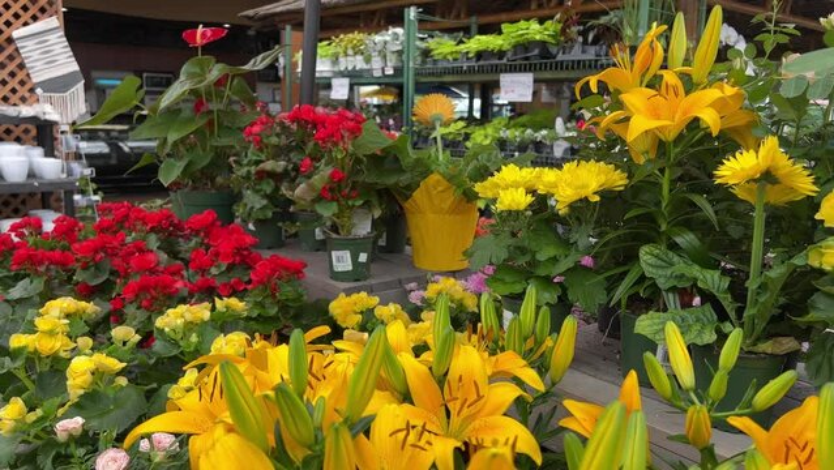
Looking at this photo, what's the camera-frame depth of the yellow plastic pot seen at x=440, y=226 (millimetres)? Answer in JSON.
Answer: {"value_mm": 1942}
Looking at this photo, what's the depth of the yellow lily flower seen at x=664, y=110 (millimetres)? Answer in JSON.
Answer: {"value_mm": 1204}
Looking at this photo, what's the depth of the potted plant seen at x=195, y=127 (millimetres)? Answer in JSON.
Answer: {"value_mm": 2204}
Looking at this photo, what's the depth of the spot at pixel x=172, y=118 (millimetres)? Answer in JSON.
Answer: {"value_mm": 2266}
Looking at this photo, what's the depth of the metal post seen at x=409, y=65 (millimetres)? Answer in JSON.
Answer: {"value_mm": 3959}
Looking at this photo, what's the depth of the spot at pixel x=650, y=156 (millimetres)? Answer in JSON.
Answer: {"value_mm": 1256}
